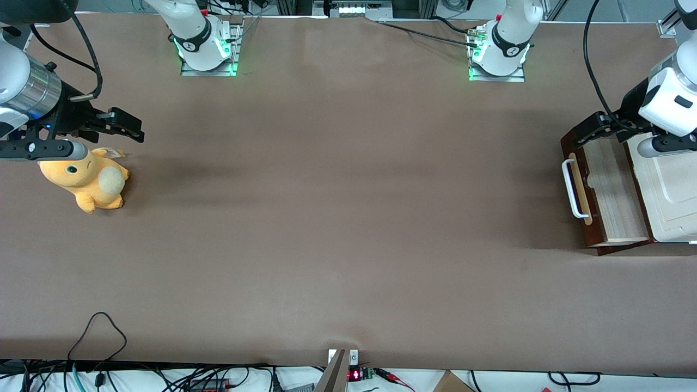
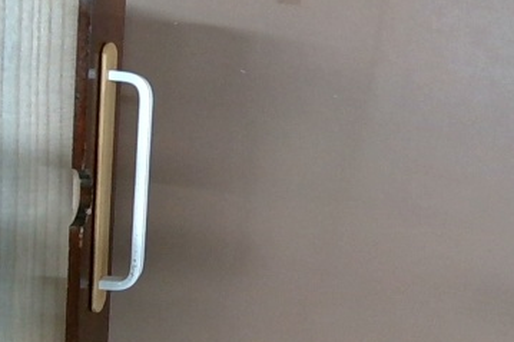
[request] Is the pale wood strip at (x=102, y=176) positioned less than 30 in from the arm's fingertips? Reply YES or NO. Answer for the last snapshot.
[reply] YES
